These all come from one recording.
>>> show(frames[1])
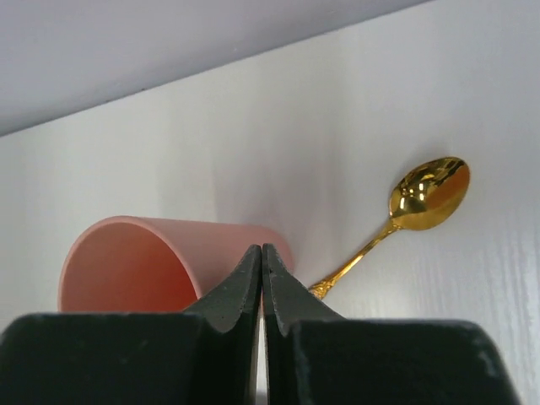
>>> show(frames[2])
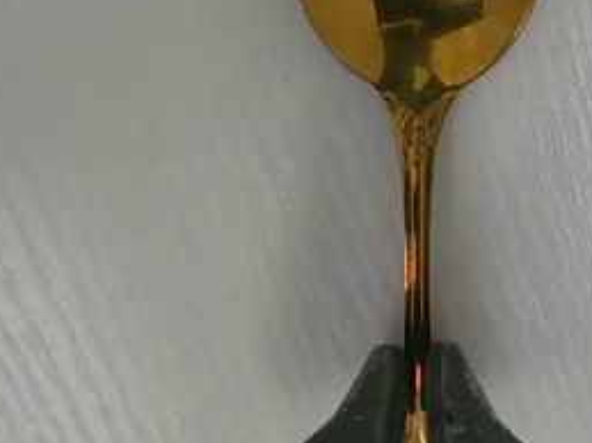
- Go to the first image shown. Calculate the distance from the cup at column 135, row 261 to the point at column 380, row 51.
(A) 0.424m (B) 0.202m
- B
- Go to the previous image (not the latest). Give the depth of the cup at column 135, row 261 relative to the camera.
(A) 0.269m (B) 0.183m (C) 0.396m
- B
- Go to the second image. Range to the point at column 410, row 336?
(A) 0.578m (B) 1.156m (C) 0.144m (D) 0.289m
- C
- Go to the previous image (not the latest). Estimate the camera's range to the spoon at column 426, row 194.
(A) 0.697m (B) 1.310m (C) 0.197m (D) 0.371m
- C
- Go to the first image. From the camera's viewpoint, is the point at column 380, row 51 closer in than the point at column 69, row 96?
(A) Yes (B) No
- A
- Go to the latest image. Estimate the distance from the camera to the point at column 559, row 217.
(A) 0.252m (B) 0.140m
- B
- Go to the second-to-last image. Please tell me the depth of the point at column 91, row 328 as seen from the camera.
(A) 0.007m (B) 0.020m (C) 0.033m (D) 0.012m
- C
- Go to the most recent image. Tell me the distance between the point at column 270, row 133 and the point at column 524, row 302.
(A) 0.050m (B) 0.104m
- A
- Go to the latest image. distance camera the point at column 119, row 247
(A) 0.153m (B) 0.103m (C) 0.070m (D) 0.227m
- A
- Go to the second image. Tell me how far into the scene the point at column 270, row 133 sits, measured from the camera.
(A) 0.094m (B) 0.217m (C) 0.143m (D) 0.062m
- C
